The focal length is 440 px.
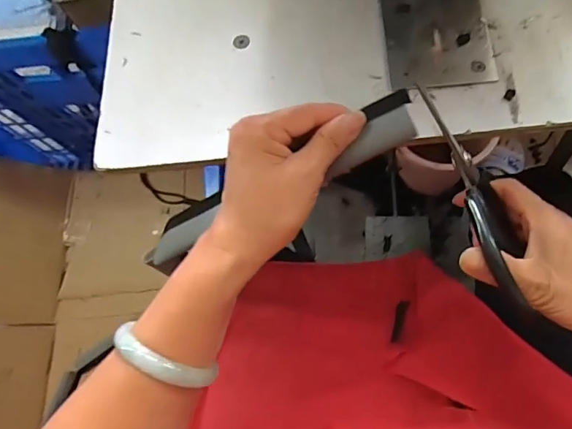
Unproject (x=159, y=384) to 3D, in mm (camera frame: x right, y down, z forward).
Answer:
(-74, 104, 291)

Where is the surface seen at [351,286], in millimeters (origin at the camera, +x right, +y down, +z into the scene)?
(85, 90, 550)

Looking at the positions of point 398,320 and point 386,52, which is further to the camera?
point 398,320

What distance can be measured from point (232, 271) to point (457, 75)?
249 millimetres

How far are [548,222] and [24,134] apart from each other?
1132 mm

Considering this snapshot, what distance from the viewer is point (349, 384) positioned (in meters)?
0.428

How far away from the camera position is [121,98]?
41.3 centimetres

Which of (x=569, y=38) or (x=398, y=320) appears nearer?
(x=569, y=38)

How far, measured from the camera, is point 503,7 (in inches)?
14.64

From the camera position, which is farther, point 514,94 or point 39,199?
point 39,199

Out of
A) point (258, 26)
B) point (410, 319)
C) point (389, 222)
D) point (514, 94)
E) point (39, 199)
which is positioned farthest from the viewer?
point (39, 199)

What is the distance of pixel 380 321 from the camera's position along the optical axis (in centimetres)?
52.1

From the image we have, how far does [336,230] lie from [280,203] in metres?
0.754

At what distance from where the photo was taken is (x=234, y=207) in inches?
11.34

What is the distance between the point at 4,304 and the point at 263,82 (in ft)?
2.988

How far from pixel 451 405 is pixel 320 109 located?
0.288 meters

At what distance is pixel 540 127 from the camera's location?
0.331 meters

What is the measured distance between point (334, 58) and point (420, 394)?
32.2cm

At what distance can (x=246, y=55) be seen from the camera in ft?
1.349

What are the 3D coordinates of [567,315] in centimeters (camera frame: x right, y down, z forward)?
(17.4, 6.3, 24.6)

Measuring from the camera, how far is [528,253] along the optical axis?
27.1 centimetres

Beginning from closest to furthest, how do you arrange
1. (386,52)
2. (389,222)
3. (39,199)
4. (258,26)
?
(386,52)
(258,26)
(389,222)
(39,199)

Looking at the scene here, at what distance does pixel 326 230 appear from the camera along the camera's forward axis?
3.355ft
